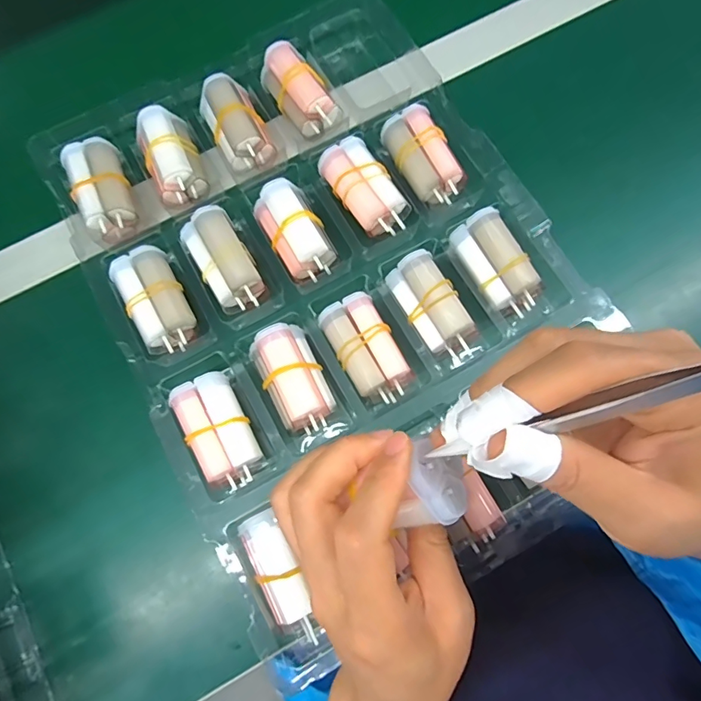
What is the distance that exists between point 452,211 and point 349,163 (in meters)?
0.08

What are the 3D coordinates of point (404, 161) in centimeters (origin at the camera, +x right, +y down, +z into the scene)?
(3.7, -12.9, 32.5)

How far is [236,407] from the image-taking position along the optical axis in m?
0.28

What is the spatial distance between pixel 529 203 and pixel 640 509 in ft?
0.73

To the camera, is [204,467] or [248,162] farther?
[248,162]

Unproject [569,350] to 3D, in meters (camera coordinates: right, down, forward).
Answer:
(0.068, 0.000, 0.143)

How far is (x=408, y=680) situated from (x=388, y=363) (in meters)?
0.16

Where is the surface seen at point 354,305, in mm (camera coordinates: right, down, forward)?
(3, -28, 290)

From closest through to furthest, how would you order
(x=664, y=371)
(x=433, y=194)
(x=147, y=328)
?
(x=664, y=371) → (x=147, y=328) → (x=433, y=194)

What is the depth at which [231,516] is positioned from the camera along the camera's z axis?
0.26m

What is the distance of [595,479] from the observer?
0.15m

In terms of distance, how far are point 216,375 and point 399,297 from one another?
12.6 centimetres

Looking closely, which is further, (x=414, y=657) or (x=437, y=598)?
(x=437, y=598)

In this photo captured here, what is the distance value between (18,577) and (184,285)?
8.03 inches

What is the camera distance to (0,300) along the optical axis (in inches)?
14.47

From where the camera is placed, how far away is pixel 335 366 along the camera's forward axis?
0.29 metres

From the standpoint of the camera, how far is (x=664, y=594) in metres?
0.20

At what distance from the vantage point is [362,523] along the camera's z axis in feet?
0.50

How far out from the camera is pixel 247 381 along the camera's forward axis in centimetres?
29.0

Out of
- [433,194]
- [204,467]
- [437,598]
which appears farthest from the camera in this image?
[433,194]

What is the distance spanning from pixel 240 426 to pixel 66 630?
170 mm

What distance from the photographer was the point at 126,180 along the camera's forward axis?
1.100 feet
